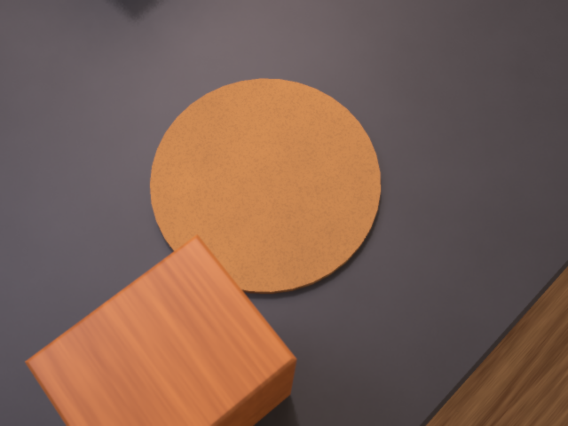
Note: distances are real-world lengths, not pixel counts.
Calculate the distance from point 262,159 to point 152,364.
approx. 0.155 meters

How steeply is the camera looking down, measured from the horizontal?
approx. 70°

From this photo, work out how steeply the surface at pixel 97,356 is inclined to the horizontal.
approx. 0°

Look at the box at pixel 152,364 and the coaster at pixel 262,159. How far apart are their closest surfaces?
approx. 0.013 meters

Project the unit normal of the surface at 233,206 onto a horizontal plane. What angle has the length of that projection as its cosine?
approx. 90°

